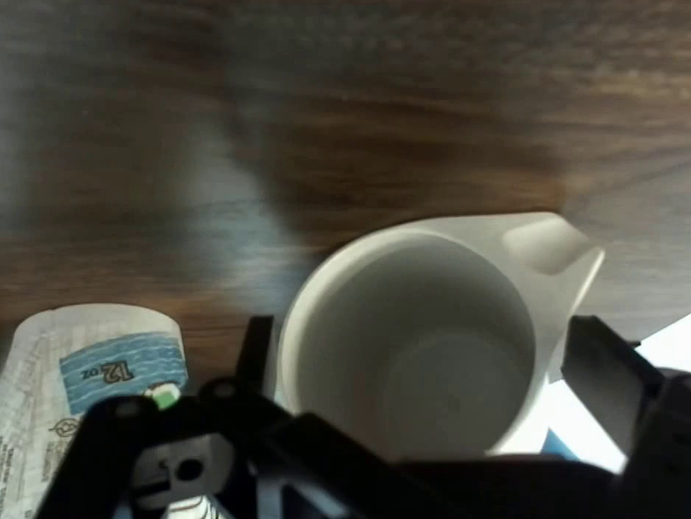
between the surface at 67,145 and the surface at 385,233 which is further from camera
The surface at 385,233 is further.
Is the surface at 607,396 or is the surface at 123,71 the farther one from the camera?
The surface at 607,396 is the more distant one.
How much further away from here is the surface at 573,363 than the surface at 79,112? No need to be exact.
Just about 45 mm.
